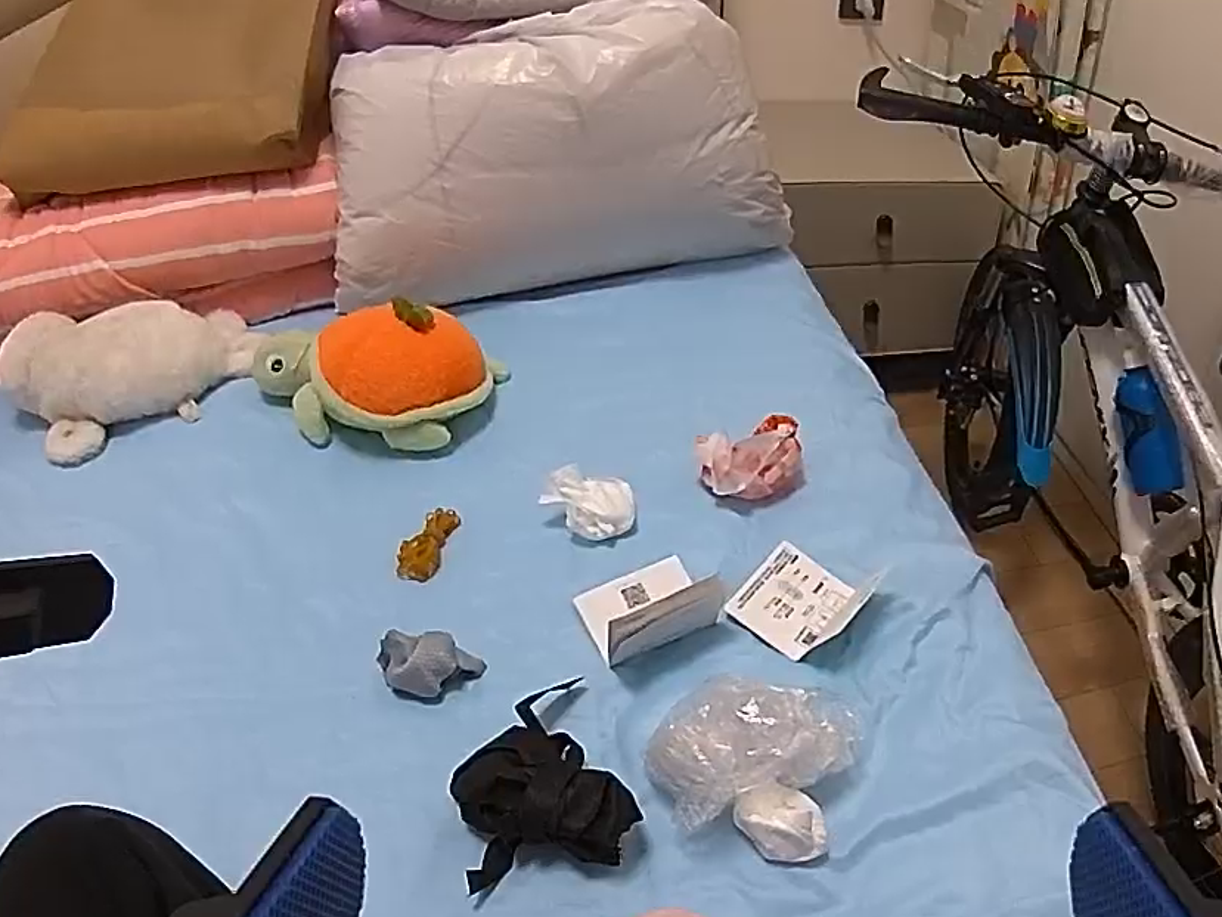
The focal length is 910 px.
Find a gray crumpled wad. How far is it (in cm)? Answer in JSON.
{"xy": [425, 662], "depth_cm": 60.6}
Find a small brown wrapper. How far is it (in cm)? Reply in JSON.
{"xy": [425, 542], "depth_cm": 71.3}
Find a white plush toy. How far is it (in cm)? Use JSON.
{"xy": [121, 359], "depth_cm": 77.5}
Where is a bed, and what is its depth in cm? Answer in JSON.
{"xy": [126, 678], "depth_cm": 61.1}
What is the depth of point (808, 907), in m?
0.533
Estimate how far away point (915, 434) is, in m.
1.605
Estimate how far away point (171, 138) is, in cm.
77.5
